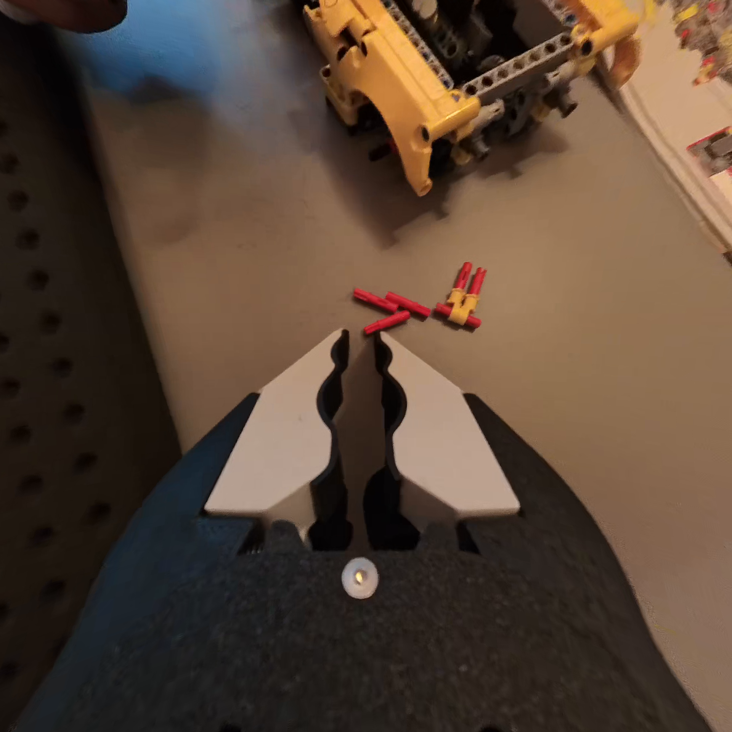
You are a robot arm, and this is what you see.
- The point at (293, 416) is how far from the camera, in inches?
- ~3.4 inches
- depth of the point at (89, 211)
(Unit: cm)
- ~15.3 centimetres
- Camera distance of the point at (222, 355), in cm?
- ~15.5 centimetres
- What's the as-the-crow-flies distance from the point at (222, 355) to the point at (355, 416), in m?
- ~0.074 metres
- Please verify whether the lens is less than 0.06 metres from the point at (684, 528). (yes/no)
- no
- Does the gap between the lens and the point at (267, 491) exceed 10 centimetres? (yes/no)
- no
